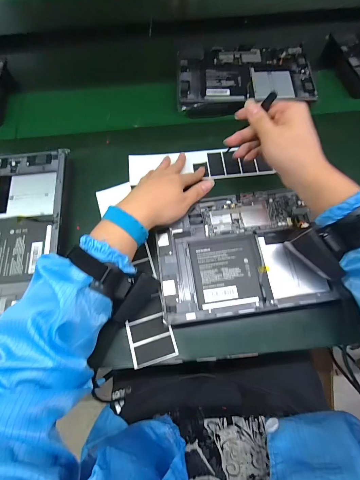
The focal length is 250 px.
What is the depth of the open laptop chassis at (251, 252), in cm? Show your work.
Edge pixels: (163, 319), (335, 292)
Physical size ≈ 24.5 cm
Size in the image = √((335 - 163)² + (319 - 292)²) = 174 px
Distance from the camera = focal length × physical size / size in the image = 250 × 24.5 / 174 = 35.2 cm
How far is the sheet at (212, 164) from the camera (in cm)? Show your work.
Edge pixels: (128, 172), (266, 162)
Physical size ≈ 23.3 cm
Size in the image = √((266 - 128)² + (172 - 162)²) = 138 px
Distance from the camera = focal length × physical size / size in the image = 250 × 23.3 / 138 = 42.2 cm
